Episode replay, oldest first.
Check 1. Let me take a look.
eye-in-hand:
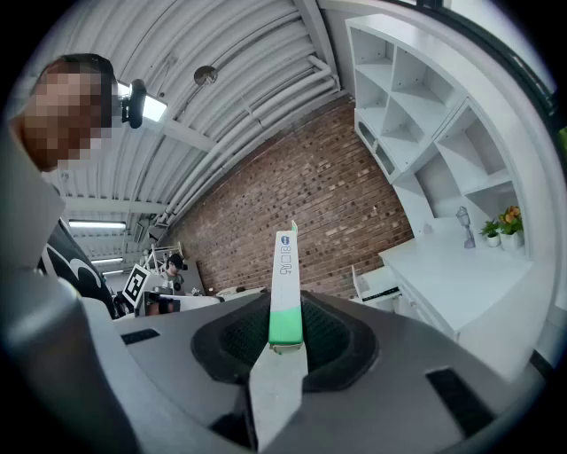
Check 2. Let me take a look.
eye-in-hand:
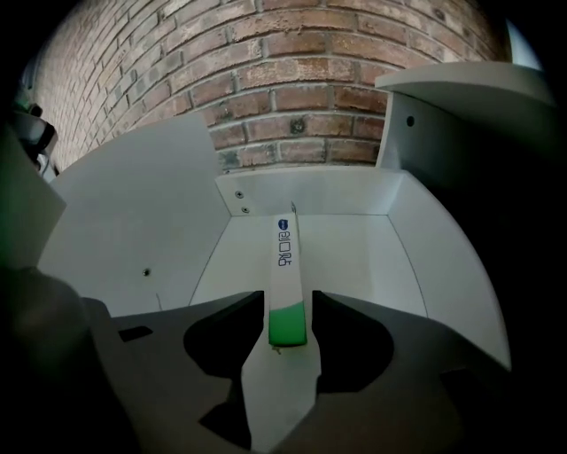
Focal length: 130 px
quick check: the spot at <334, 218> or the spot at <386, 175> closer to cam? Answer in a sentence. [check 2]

Between the spot at <334, 218> and the spot at <386, 175>, the one that comes first in depth is the spot at <386, 175>.

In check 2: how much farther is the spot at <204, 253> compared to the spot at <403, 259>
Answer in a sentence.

Relative to the camera, the spot at <204, 253> is deeper than the spot at <403, 259> by 0.038 m.

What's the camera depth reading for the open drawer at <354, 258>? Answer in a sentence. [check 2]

From where the picture was taken, the open drawer at <354, 258> is about 0.166 m away.

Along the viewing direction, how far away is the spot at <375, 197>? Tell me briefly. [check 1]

The spot at <375, 197> is at a depth of 1.140 m.

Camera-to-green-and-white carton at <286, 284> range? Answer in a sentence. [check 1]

The z-distance from the camera to the green-and-white carton at <286, 284> is 0.107 m.

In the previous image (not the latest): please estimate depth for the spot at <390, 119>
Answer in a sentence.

The distance between the lens and the spot at <390, 119> is 0.586 m.

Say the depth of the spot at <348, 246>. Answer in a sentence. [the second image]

Seen from the camera, the spot at <348, 246> lies at a depth of 0.179 m.

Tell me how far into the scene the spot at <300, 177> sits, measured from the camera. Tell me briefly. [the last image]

The camera depth at the spot at <300, 177> is 0.185 m.

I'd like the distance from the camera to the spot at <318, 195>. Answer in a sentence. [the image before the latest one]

The distance from the camera to the spot at <318, 195> is 1.379 m.

